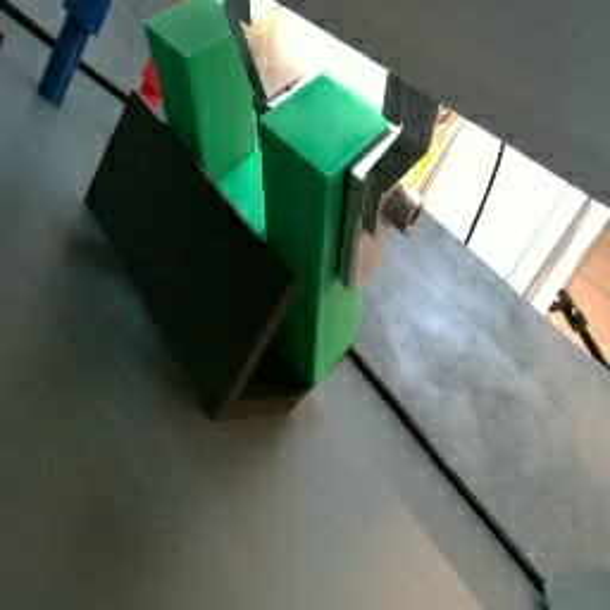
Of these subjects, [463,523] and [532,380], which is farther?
[532,380]

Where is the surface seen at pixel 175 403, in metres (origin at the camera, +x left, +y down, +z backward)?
(0.042, 0.025, -0.127)

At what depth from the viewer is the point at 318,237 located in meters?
0.118

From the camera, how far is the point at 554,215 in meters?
0.465

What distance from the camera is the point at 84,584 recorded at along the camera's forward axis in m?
0.070

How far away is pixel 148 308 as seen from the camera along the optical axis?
156 mm

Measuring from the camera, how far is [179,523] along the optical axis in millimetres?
95

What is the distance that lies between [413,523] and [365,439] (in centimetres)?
4.8

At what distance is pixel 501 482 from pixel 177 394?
0.285 meters

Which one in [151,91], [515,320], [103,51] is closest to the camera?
[151,91]

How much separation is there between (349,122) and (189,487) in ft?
0.308

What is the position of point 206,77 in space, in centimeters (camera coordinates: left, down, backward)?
(3.5, -6.6, -14.3)

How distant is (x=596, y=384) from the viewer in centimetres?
36.2

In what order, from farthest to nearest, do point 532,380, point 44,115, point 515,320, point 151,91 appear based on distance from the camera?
point 515,320
point 532,380
point 151,91
point 44,115

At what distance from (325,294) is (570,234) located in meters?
0.455

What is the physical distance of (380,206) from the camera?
0.353 feet

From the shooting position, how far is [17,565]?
2.56 inches

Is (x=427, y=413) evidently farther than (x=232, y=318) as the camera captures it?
Yes

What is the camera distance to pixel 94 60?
0.412 meters

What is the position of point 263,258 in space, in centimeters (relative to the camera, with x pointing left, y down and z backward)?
(1.2, -1.3, -13.1)

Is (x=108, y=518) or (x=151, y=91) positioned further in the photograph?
(x=151, y=91)

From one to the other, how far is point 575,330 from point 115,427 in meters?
0.766

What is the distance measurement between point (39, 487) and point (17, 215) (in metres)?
0.096
